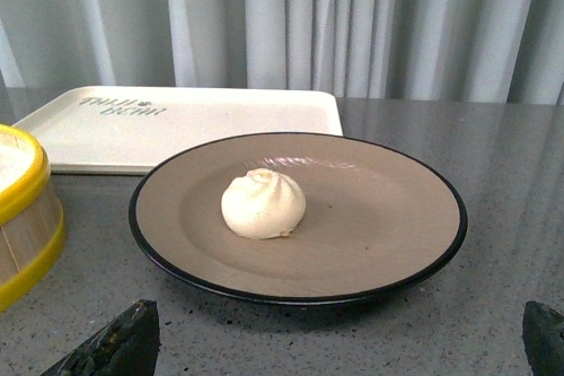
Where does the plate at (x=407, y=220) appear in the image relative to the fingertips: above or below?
above
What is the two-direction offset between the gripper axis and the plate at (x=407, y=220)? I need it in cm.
7.0 right, 9.2 down
